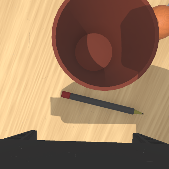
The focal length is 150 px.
Query: Where is the ball left-right relative to the gripper fingers, and how far?
Result: right 9 cm
Query: Along the approach direction, how far is the pen past the fingertips?
Result: roughly 6 cm
Query: Where is the cup relative to my fingertips, in my own frame?
Result: right 3 cm / up 11 cm / forward 6 cm
Query: If I want the fingers aimed exactly at the pen, how do I shift them without going forward?
Result: right 2 cm / up 2 cm
